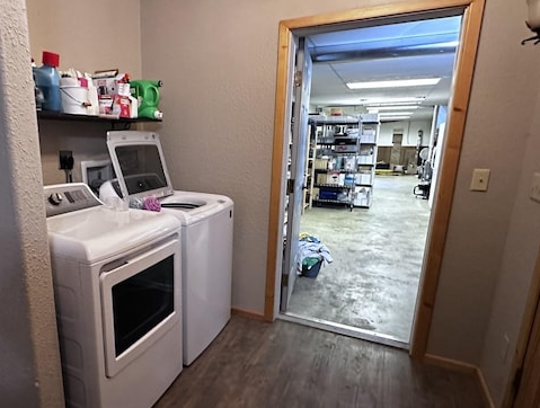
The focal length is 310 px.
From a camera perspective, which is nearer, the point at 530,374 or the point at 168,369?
the point at 530,374

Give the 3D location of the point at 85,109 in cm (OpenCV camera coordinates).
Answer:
(-97, -49, 171)

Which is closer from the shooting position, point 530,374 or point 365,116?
point 530,374

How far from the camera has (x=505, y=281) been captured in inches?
61.0

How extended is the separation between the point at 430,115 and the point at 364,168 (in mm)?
7116

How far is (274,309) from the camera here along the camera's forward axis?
7.47 feet

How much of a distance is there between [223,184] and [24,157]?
1.36 m

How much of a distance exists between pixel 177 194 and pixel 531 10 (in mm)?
2101

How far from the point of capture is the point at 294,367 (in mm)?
1810

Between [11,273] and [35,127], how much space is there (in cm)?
47

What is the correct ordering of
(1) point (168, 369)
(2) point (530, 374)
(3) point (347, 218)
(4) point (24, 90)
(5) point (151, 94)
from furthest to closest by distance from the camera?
(3) point (347, 218) > (5) point (151, 94) > (1) point (168, 369) > (2) point (530, 374) > (4) point (24, 90)

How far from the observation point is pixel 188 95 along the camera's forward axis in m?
2.26

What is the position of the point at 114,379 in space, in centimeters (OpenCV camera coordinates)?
(-61, 69, 123)

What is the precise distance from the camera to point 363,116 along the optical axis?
638 cm

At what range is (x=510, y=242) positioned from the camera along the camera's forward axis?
1.55 metres

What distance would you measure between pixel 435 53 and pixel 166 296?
302 cm

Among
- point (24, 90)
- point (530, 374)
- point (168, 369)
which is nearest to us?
point (24, 90)

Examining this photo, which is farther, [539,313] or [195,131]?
[195,131]

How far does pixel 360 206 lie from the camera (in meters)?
6.74

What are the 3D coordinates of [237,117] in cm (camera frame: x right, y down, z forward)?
(-21, -57, 214)

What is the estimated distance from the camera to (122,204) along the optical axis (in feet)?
5.34

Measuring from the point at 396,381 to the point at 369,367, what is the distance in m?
0.16

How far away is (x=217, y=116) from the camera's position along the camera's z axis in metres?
2.19
